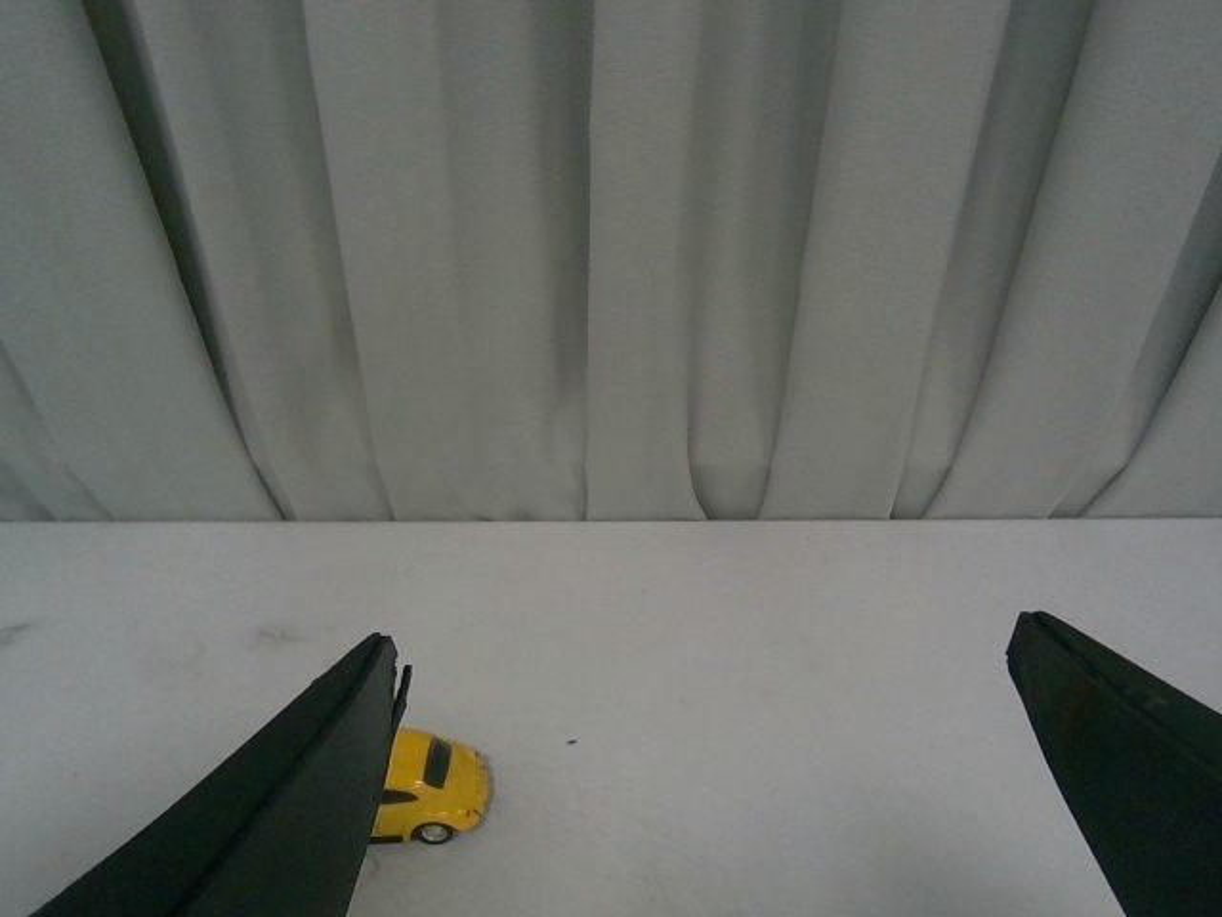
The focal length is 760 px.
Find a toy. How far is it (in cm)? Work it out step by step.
Location: (434, 797)
Endpoints: (424, 841), (448, 739)
Span in the image = √((448 - 424)² + (841 - 739)²) = 105 px
Actual span ≈ 4.6 cm
Distance from the camera = focal length · actual span / span in the image = 760 · 4.6 / 105 = 33.3 cm
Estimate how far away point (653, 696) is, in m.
0.436
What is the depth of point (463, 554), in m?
0.549
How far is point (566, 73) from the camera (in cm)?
39.2
